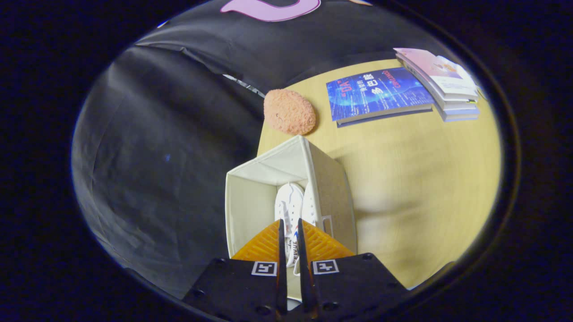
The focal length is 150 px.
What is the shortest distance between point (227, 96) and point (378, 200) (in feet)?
2.36

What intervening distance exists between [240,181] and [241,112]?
0.47m

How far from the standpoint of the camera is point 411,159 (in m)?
0.23

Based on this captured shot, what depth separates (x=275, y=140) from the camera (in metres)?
0.50

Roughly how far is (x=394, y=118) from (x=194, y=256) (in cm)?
87.8

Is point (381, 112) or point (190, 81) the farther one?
point (190, 81)

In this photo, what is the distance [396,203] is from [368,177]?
0.09 metres

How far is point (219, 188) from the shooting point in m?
0.56

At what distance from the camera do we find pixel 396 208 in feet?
0.74

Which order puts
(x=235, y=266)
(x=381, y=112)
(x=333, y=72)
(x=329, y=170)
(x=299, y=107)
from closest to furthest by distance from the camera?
(x=235, y=266)
(x=329, y=170)
(x=381, y=112)
(x=299, y=107)
(x=333, y=72)

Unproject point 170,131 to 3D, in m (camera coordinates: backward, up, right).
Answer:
(-0.387, 0.149, -0.436)

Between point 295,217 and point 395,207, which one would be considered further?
point 295,217

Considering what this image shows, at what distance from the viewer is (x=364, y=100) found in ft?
0.95

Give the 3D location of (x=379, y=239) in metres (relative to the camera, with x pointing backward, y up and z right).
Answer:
(-0.225, -0.171, 0.183)

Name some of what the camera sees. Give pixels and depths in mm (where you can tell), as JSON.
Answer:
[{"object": "storage box", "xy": [250, 201], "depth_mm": 314}, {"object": "rough salmon-pink sponge", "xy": [289, 112], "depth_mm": 366}, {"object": "deep blue book", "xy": [376, 94], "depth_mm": 271}, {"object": "table", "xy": [425, 179]}]

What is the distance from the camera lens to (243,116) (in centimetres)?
63.6

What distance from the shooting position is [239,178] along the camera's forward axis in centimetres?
30.9

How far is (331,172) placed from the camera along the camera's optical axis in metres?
0.23
